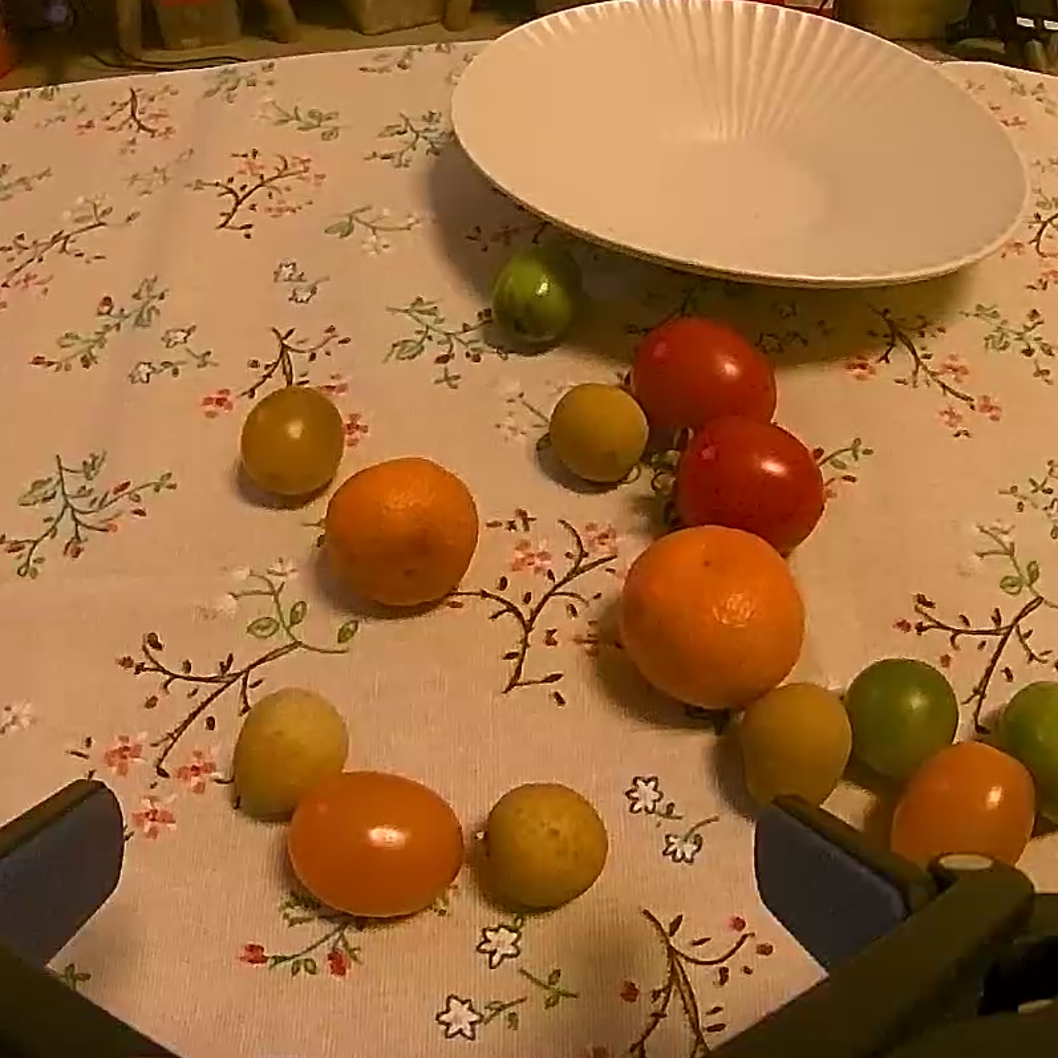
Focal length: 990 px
Estimate the orange fruit at (x=708, y=623)'s real width, not how big it looks in the image. Answer in a sentence.

The real width of the orange fruit at (x=708, y=623) is roughly 0.041 m.

Any idea how wide the orange-yellow tomato at (x=376, y=844) is? Tell me briefly.

Measured across, the orange-yellow tomato at (x=376, y=844) comes to 0.036 m.

Figure out whether the white ribbed plate or the orange-yellow tomato at (x=376, y=844) is nearer the camera. Answer in a sentence.

Comparing the orange-yellow tomato at (x=376, y=844) with the white ribbed plate, the nearer to the camera is the orange-yellow tomato.

How far away from the viewer does the orange fruit at (x=708, y=623) sit? Answer in a sentence.

The orange fruit at (x=708, y=623) is at a depth of 0.207 m.

